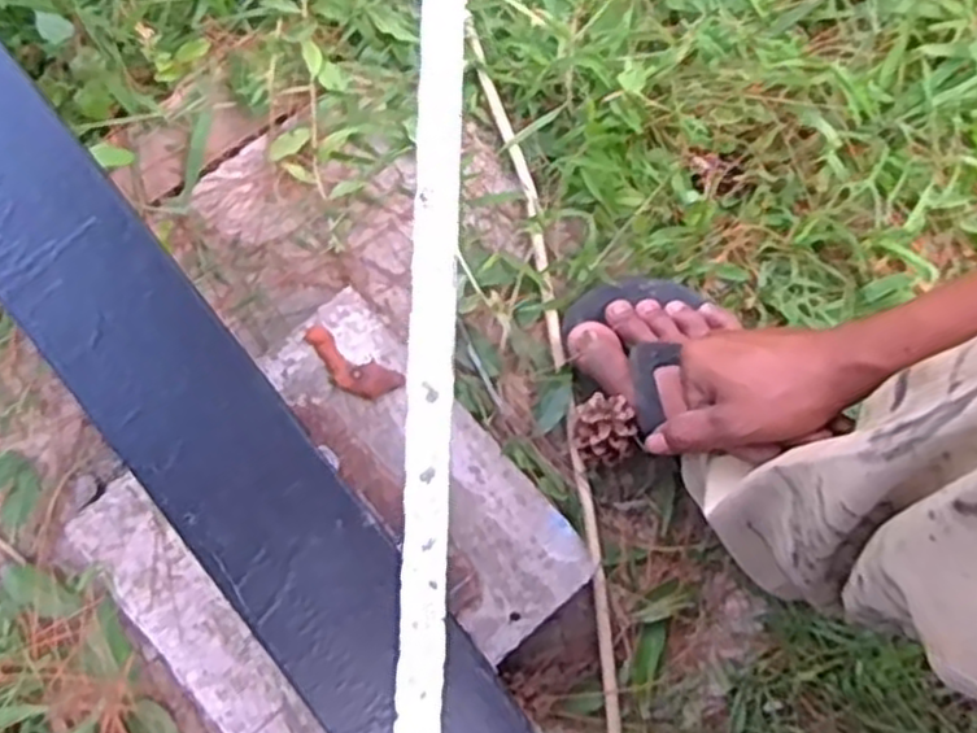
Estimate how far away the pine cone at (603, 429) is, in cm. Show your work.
Edges: (600, 392), (600, 466)
Actual size ≈ 5.1 cm
Size in the image = 466 − 392 = 74 px
Focal length ≈ 910 px
Distance = focal length × actual size / size in the image = 910 × 5.1 / 74 = 62.7 cm
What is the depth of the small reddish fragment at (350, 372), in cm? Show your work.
Edges: (306, 329), (401, 387)
Actual size ≈ 7.4 cm
Size in the image = √((401 − 306)² + (387 − 329)²) = 111 px
Distance = focal length × actual size / size in the image = 910 × 7.4 / 111 = 60.7 cm
